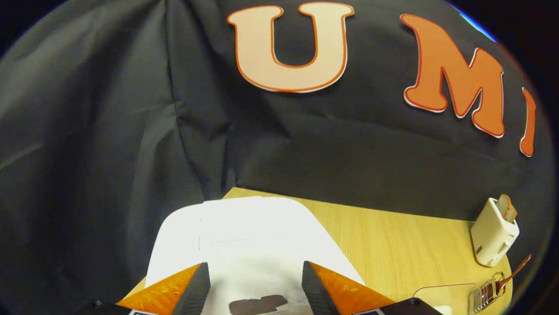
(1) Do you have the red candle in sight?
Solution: nope
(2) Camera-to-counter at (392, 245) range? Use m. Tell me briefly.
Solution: The depth is 0.319 m.
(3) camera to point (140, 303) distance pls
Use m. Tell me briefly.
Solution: 0.061 m, roughly.
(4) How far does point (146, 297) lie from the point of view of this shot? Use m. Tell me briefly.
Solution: Approximately 0.070 m.
